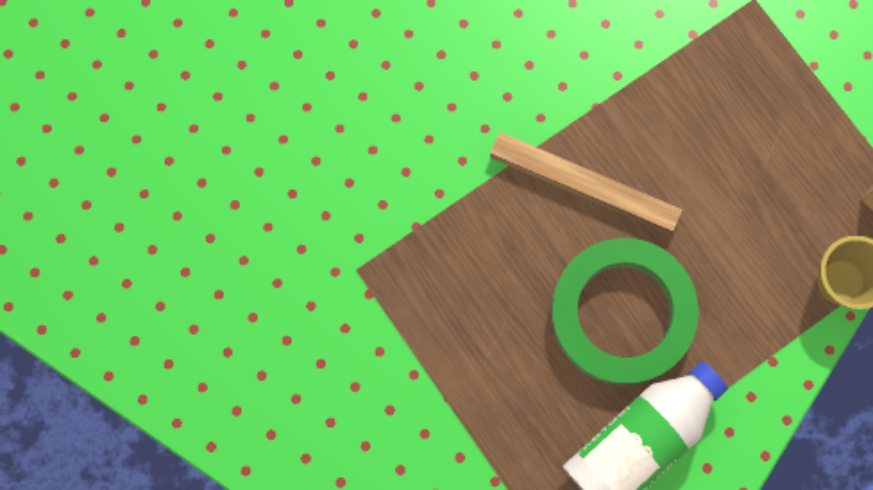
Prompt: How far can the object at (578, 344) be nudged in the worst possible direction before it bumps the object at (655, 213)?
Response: approx. 0.018 m

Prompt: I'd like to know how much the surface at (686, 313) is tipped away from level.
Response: approx. 0°

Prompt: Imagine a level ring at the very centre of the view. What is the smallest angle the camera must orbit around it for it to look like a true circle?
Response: approx. 12°

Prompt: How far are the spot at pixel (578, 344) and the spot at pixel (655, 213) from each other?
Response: approx. 0.125 m

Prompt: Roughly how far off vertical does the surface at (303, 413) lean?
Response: approx. 90°

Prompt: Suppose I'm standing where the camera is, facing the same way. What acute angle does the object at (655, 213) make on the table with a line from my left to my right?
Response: approx. 25°

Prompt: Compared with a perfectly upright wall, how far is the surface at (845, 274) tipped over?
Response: approx. 89°

